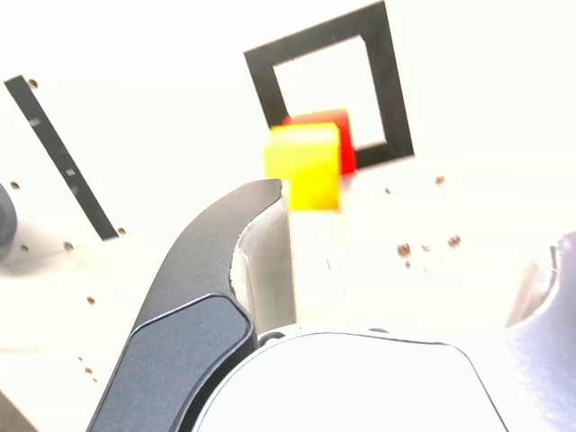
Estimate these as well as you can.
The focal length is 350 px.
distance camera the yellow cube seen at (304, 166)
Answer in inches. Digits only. 7.2
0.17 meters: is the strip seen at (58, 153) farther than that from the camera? yes
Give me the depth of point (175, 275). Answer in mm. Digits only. 78
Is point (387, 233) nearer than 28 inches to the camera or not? yes
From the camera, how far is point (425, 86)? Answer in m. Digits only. 0.233
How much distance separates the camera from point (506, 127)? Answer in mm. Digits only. 237
